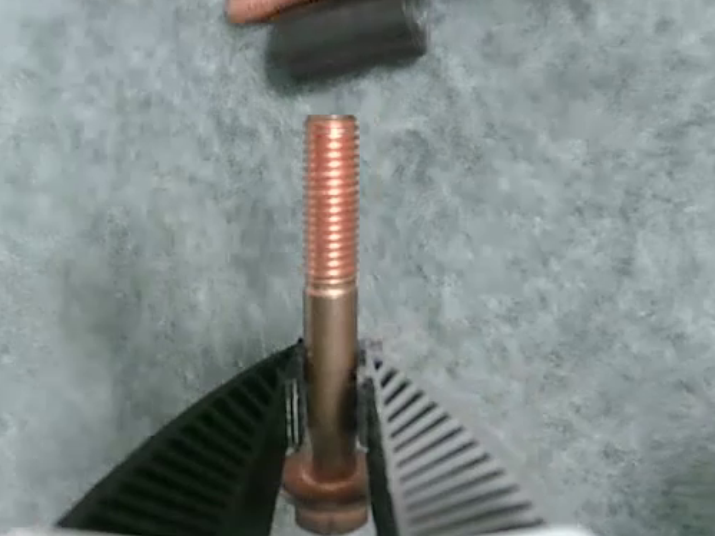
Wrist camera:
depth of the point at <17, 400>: 9.2 in.
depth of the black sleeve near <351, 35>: 5.9 in.
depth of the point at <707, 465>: 6.9 in.
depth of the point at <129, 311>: 8.2 in.
